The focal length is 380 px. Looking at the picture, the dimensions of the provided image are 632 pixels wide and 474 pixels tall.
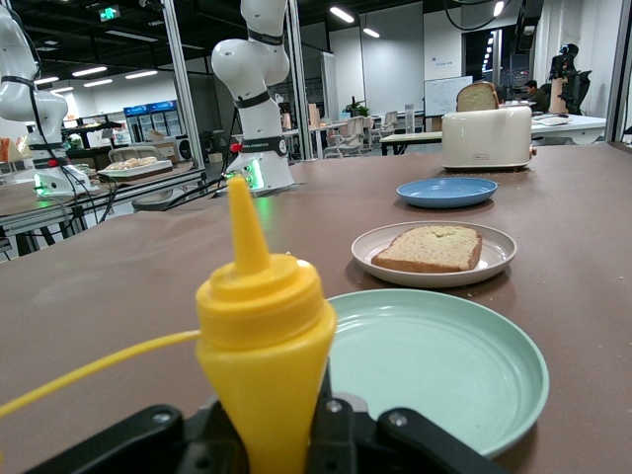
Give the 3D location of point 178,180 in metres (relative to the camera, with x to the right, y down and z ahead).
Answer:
(-0.713, -0.297, 1.938)

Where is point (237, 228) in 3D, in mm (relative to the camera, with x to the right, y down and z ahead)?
(-22, -3, 104)

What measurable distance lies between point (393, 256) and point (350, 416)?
0.363 m

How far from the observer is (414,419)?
0.107m

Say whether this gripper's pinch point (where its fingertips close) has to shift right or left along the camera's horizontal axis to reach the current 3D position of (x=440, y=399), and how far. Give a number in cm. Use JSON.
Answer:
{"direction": "right", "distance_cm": 9.2}

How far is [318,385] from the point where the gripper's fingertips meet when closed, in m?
0.056

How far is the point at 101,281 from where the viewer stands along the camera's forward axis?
21.23 inches

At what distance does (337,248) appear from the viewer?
0.577 meters

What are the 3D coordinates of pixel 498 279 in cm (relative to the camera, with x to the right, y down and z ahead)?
(20.0, 4.6, 42.3)

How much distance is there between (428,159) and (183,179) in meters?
1.234

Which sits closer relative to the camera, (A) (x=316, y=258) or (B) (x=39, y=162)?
(A) (x=316, y=258)

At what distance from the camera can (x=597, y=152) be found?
45.76 inches

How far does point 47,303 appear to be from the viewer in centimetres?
48.6

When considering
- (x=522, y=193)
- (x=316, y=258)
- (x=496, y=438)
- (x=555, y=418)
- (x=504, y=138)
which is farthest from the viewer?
(x=504, y=138)

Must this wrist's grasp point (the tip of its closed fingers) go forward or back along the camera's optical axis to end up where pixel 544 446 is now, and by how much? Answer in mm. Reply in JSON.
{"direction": "forward", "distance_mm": 53}

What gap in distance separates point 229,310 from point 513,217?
25.26 inches

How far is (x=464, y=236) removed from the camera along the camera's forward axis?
500 mm

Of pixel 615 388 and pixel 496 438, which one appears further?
pixel 615 388

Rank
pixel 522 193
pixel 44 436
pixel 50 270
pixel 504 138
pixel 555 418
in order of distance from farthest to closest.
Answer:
pixel 504 138, pixel 522 193, pixel 50 270, pixel 44 436, pixel 555 418

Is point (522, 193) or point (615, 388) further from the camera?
point (522, 193)

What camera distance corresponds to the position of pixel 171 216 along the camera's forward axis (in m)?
0.911

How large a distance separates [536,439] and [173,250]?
1.894 feet

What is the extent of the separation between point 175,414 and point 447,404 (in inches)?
7.60

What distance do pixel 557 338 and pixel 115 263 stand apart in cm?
61.1

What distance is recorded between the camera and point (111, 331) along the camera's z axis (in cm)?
39.9

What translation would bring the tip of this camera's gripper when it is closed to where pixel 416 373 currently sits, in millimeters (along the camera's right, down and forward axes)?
(82, 39, 116)

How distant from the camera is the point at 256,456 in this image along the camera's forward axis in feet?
0.357
